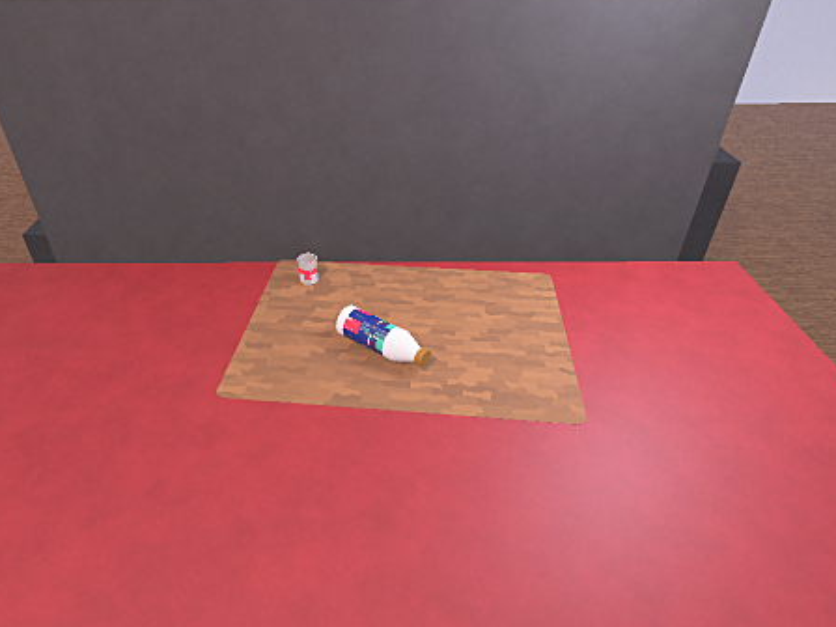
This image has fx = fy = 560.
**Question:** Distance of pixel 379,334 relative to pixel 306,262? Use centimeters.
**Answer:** 29.2

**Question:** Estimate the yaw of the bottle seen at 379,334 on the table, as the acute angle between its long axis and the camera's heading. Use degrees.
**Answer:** 56

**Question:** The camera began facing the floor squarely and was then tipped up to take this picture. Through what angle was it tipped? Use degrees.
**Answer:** 53

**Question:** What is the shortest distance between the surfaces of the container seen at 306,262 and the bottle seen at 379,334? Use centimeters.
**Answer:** 16.0

